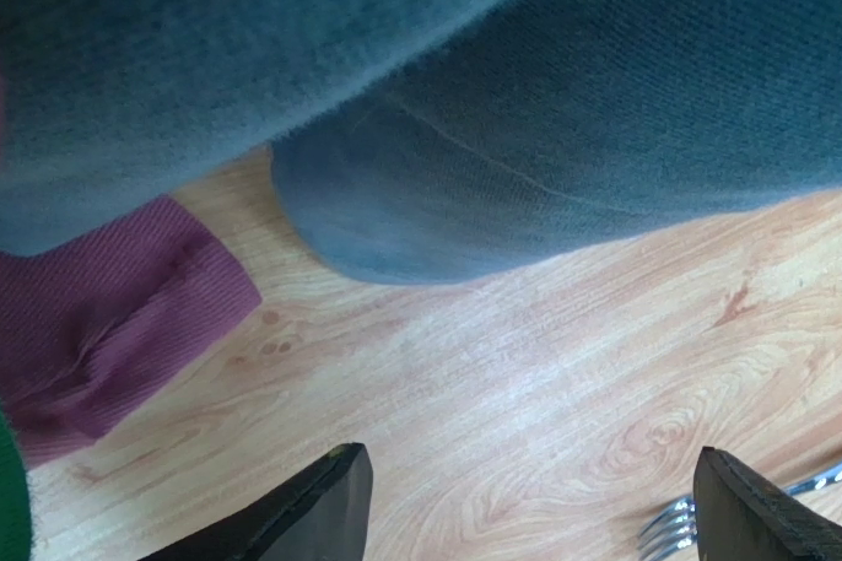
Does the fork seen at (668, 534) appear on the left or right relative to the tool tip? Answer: Right
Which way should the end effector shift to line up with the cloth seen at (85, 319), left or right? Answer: Left
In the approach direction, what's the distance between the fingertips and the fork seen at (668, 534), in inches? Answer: 3.5 inches
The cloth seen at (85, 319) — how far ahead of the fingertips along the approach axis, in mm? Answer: 89 millimeters
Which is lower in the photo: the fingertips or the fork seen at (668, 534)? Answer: The fork seen at (668, 534)
